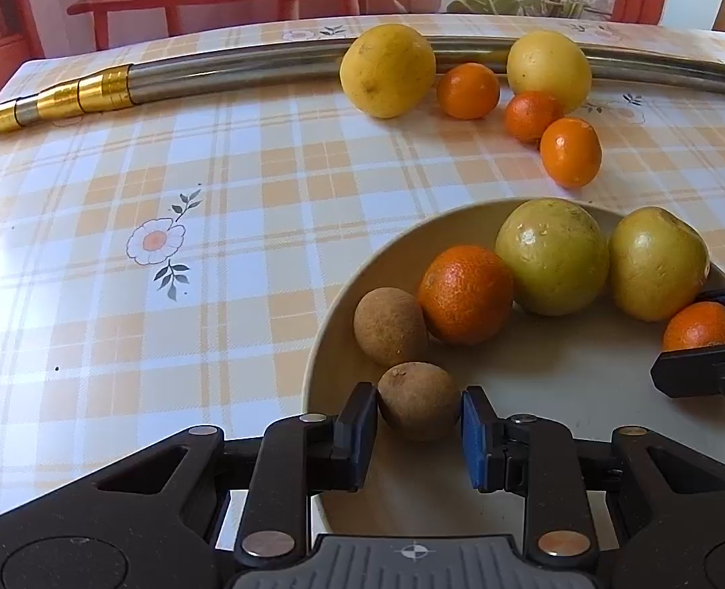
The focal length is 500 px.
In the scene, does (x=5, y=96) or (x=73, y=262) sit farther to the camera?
(x=5, y=96)

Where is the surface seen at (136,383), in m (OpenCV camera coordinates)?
(-0.092, 0.036, 0.187)

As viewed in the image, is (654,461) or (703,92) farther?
(703,92)

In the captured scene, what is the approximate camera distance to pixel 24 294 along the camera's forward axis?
0.213 meters

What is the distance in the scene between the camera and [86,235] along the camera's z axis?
9.30 inches

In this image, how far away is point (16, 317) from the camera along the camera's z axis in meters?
0.205

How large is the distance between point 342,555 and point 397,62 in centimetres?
25.8

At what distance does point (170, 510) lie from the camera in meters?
0.068

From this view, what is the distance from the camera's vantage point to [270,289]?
21.6 centimetres

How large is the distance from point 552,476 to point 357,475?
0.044 meters

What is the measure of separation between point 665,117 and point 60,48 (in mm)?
829

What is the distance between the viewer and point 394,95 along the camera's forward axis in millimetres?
267

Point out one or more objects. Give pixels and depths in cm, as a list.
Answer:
- long metal pole (224,71): 30.3 cm
- beige plate (560,387): 17.9 cm
- checked tablecloth (157,199): 25.2 cm

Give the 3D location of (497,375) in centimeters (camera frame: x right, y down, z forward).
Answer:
(5.0, 3.1, 18.3)

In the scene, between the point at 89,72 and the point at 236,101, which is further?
the point at 89,72

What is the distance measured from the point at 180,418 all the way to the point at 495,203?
0.155 m

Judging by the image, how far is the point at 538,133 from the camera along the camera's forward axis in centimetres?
26.6

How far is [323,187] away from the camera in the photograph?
25.6cm
